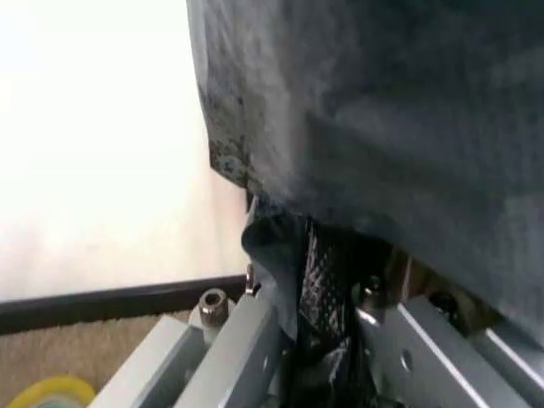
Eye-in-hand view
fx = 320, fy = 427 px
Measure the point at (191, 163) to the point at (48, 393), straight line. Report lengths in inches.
10.8 inches
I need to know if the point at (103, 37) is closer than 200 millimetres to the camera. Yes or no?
no
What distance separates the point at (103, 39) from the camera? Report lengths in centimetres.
27.2 centimetres
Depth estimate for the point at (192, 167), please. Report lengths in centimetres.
37.7 centimetres
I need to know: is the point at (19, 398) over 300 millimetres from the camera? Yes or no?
yes
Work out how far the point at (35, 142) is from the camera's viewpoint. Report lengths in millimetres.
307 millimetres
